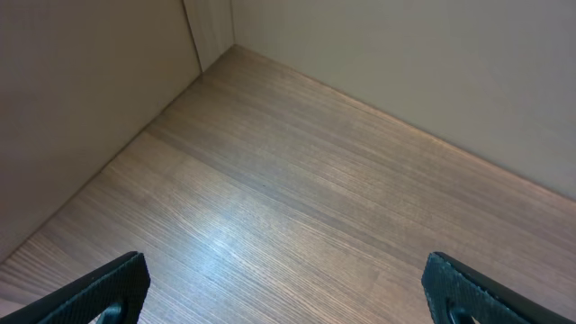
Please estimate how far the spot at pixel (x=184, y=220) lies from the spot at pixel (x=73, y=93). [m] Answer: 0.235 m
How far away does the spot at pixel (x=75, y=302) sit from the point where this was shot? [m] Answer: 0.064 m
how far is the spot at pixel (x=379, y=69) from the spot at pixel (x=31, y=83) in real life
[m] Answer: 0.500 m
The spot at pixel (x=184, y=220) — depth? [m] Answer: 0.457 m
